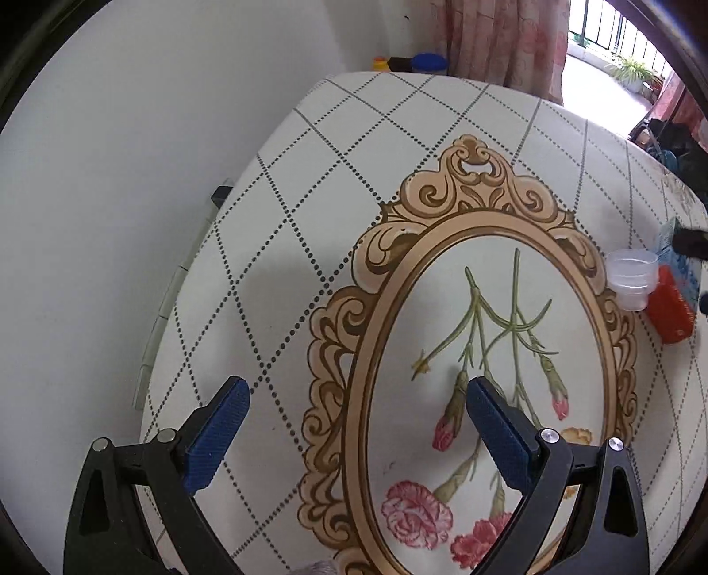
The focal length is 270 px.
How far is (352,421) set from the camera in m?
0.119

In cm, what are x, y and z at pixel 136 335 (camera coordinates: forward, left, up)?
(31.5, 34.3, -5.5)

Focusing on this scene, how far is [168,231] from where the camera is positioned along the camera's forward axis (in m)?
0.334

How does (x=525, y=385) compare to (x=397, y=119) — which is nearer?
(x=525, y=385)

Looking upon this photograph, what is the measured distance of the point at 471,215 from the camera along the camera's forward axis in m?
0.134

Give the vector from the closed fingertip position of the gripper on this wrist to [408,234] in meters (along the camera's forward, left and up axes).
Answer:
(0.008, -0.027, 0.069)

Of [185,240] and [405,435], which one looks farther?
[185,240]

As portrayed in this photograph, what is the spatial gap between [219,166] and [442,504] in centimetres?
51.6

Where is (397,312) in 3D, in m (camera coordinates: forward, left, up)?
(0.129, -0.019, -0.006)

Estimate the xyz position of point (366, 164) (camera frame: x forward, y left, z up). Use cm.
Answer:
(16.0, -0.6, 8.8)

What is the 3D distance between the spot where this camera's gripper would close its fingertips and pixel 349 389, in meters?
0.011

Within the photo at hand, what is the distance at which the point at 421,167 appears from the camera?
15.0 cm

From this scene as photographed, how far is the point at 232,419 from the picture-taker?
0.298 feet

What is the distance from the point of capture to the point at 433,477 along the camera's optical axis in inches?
4.01

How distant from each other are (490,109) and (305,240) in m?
0.181

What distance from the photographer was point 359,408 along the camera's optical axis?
12.0 centimetres

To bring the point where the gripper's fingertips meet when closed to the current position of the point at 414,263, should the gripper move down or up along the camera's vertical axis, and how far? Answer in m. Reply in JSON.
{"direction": "up", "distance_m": 0.053}

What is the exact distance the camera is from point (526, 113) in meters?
0.153

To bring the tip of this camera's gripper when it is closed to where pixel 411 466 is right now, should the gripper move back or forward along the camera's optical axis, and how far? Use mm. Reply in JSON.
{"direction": "back", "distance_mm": 24}

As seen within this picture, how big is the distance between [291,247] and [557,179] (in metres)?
0.180

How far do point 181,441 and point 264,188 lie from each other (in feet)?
0.549

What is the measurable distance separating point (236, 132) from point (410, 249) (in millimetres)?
443

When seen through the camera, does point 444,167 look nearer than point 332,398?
No

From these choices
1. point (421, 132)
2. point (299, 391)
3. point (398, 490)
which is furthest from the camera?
point (421, 132)

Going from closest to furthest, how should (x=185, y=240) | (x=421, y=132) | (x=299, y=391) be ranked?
1. (x=299, y=391)
2. (x=421, y=132)
3. (x=185, y=240)

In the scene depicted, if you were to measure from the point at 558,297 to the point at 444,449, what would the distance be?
0.093m

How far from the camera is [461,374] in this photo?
0.372 ft
